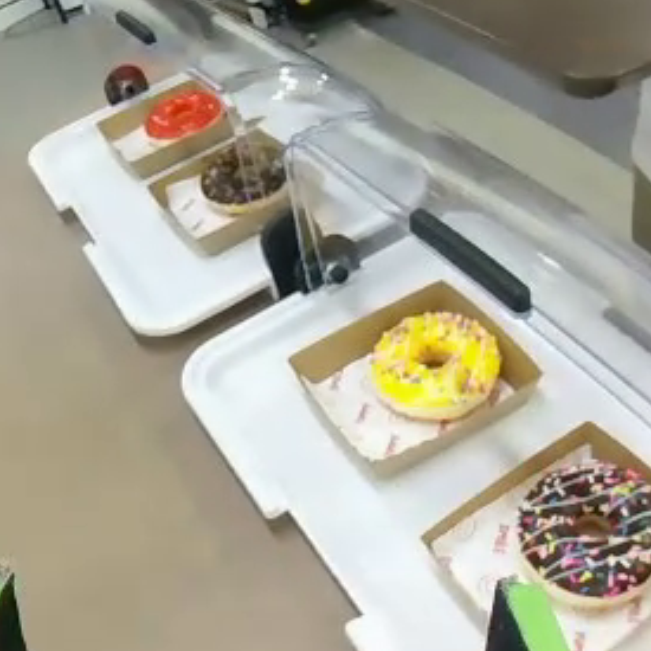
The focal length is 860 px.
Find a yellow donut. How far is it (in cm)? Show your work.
Position in the image: (439, 358)
Edges: (372, 366), (500, 366)
Size in the image = 500 - 372 = 128 px
Actual size ≈ 9.2 cm
Distance = focal length · actual size / size in the image = 860 · 9.2 / 128 = 61.8 cm
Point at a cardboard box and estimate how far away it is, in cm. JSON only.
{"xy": [391, 441], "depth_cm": 58.9}
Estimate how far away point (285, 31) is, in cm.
313.4
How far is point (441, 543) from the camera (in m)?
0.527
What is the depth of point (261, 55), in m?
0.738
